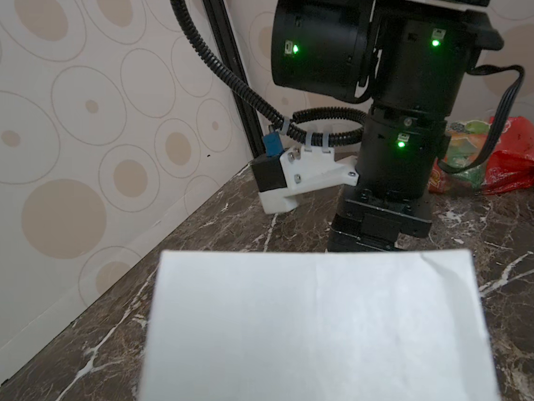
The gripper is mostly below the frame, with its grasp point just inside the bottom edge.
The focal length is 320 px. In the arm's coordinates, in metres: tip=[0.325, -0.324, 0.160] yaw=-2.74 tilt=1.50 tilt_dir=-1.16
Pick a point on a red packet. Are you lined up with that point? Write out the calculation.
Red packet: pixel (514, 154)
Spot straight below the gripper: (312, 400)
Offset right in the image ≈ 0.230 m
Offset up in the image ≈ 0.315 m
Image right, in the arm's axes = (cos(yaw), sin(yaw)) = (cos(-2.74), sin(-2.74)) = (-0.920, -0.391)
Image up, in the arm's axes = (-sin(yaw), cos(yaw)) = (0.391, -0.920)
Move = offset right · image right + offset up · image up = 0.230 · (-0.920, -0.391) + 0.315 · (0.391, -0.920) = (-0.088, -0.380) m
New position = tip + move = (0.325, -0.324) + (-0.088, -0.380) = (0.237, -0.704) m
Distance to move = √((-0.088)² + (-0.380)²) = 0.390 m
Lined up (within 0.02 m)? 0.390 ≥ 0.02, so no
